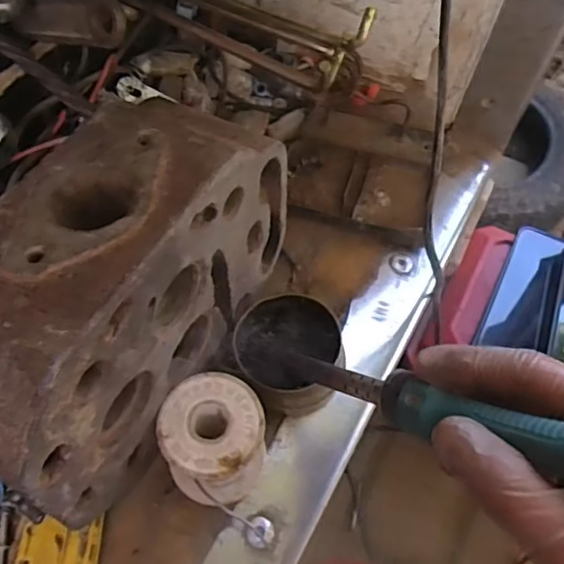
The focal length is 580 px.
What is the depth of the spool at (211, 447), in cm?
31.3
